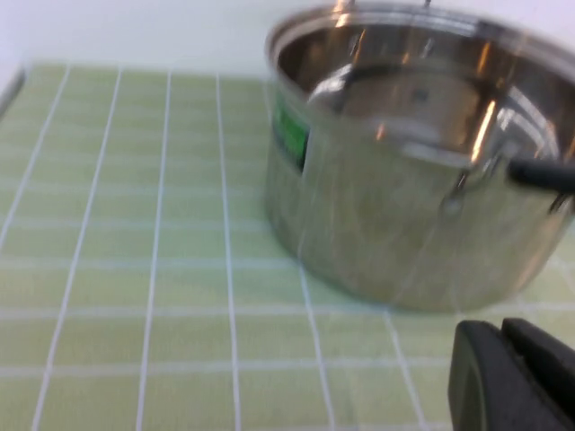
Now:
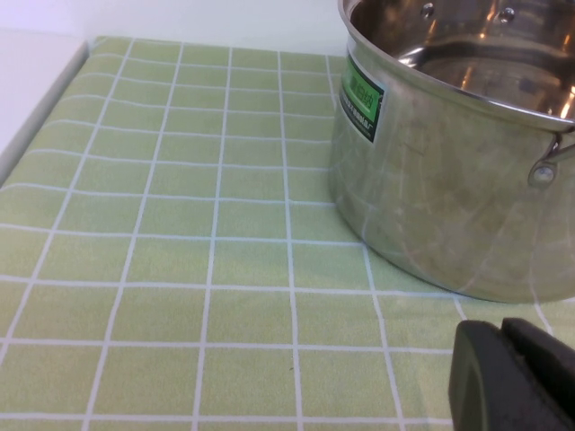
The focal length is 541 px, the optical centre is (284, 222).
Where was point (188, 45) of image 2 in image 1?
[126, 71]
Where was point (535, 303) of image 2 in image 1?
[458, 312]
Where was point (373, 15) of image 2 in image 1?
[299, 52]
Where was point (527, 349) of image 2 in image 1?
on the gripper
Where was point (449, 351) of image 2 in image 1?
[380, 362]
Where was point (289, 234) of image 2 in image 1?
[229, 257]
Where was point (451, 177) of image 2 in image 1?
[373, 202]
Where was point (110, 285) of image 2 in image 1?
[51, 314]
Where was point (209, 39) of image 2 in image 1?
[148, 64]
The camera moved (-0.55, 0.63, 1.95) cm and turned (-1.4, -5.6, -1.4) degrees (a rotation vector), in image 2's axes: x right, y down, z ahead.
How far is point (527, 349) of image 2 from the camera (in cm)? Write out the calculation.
Match in image 1: it moves with the camera, so can't triangulate
Depth by eye ≈ 9.6 cm
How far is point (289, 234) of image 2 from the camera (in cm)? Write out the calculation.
Match in image 1: (229, 257)
Lens distortion: small
With the camera's turn undone = (229, 257) rotated by (1.4, 5.6, 1.4) degrees = (281, 243)
Disparity in y = 243 − 234 = 9 px, too small to triangulate
Depth by eye ≈ 38.6 cm
